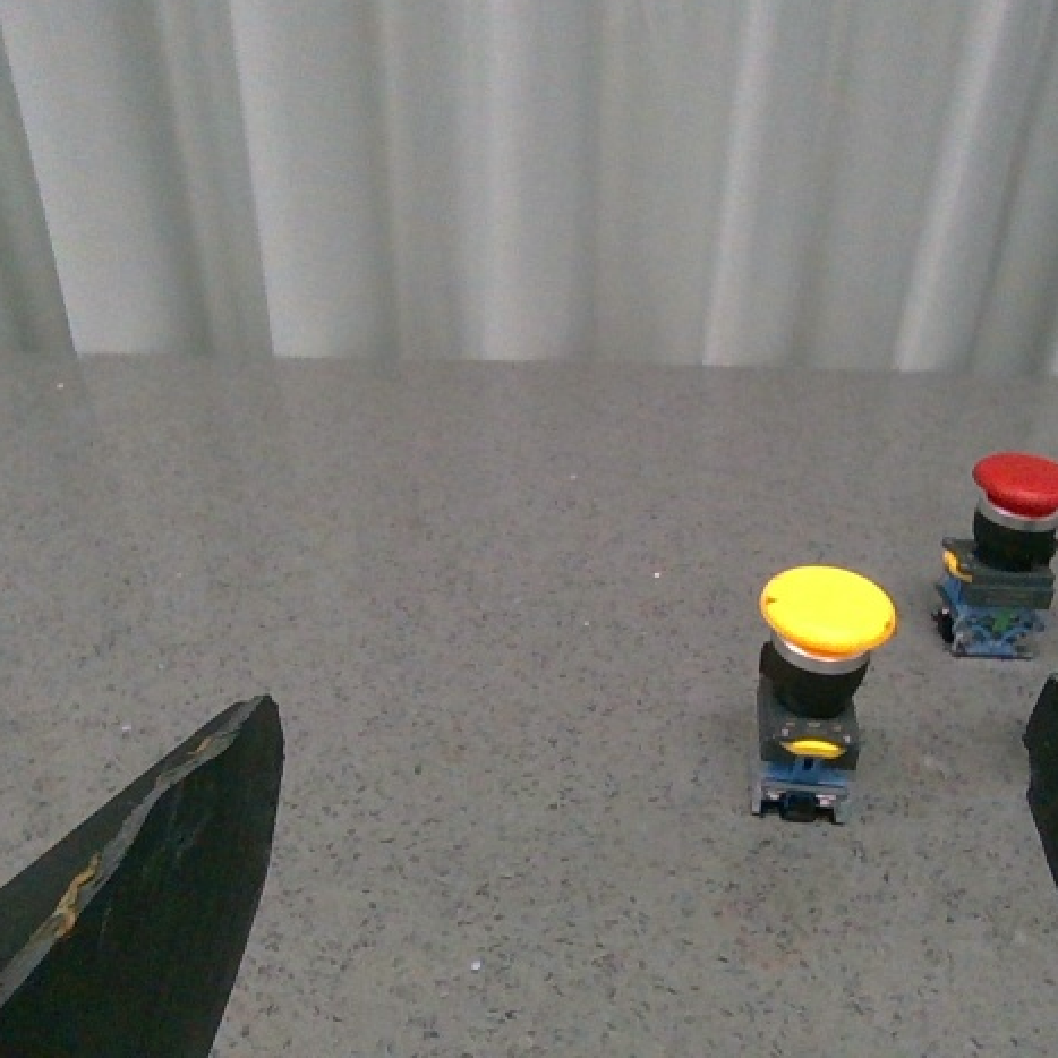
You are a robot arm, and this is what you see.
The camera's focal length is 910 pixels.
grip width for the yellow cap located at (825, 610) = 38 mm.
